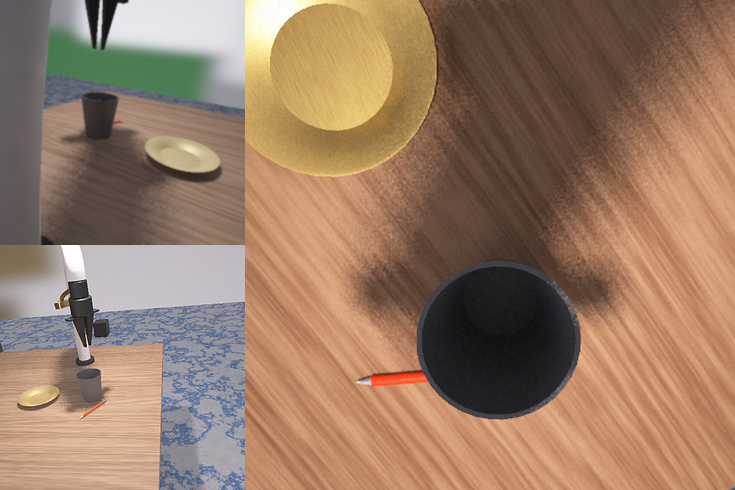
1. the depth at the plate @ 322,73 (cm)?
31.7cm.
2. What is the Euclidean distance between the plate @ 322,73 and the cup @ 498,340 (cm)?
23.5cm.
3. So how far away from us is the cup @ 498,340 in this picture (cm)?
32.7cm.
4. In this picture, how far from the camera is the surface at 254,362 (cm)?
35.0cm.
